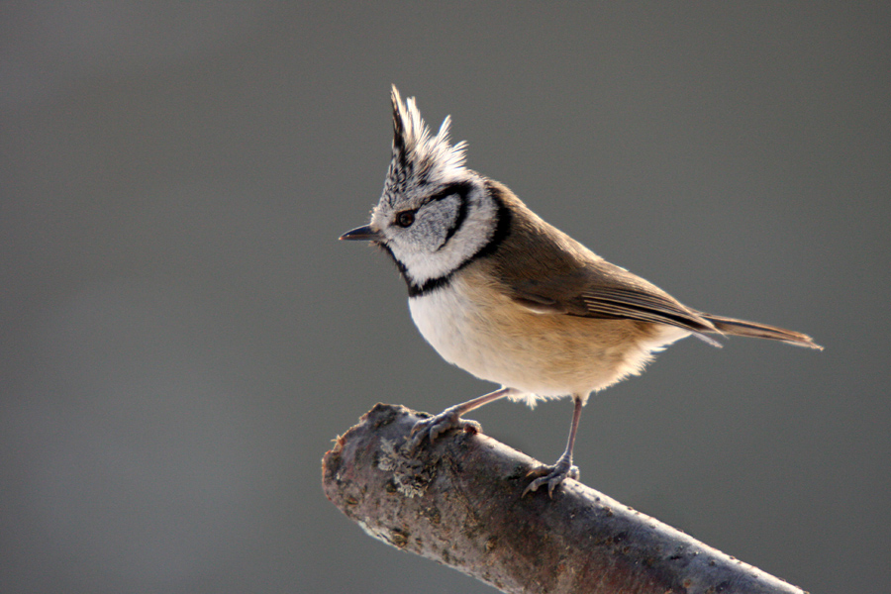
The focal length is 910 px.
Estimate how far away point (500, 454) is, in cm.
18.3
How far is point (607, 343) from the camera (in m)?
0.203
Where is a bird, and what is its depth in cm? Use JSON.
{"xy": [518, 291], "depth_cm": 19.9}
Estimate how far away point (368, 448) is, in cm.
18.5
